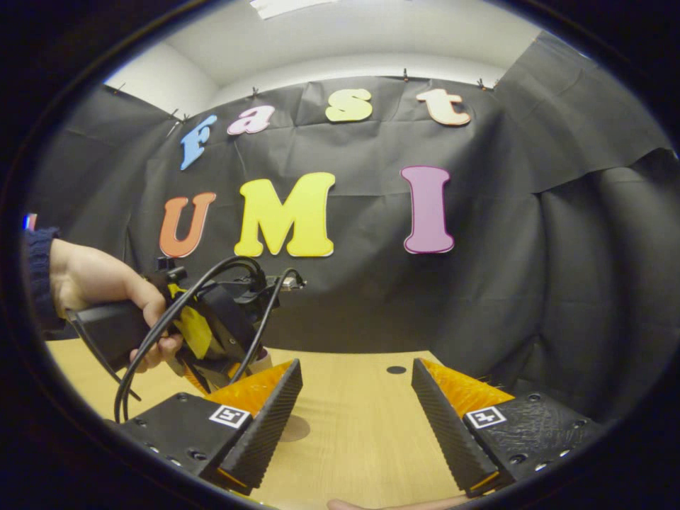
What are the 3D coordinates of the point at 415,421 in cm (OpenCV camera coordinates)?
(12.2, 32.7, 27.8)

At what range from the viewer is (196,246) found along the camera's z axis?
0.787m

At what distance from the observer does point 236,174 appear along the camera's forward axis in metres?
0.812

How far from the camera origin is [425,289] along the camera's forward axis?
0.638m

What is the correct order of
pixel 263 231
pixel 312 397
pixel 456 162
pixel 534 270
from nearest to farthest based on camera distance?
1. pixel 312 397
2. pixel 534 270
3. pixel 456 162
4. pixel 263 231

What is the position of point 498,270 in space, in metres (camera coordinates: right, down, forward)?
(0.481, 0.051, 0.573)

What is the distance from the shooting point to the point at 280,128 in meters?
0.822

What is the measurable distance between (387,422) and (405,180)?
71.2 centimetres

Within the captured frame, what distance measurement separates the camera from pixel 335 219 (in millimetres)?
704

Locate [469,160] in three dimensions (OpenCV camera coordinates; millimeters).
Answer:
(418, -361, 605)

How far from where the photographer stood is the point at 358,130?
754 mm

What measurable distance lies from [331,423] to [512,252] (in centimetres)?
70.1

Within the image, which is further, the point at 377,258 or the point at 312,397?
the point at 377,258

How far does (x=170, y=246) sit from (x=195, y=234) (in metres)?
0.169

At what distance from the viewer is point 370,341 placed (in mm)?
668

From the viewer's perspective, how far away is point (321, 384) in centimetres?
45.1

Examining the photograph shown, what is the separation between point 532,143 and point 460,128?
279mm

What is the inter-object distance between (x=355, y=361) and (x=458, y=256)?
47.1 centimetres

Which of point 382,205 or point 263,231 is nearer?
point 382,205

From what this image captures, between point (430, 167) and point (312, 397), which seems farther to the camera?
point (430, 167)

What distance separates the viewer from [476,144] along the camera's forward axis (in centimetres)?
59.5

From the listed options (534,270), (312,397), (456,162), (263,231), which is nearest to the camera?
(312,397)

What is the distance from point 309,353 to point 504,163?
0.982 meters
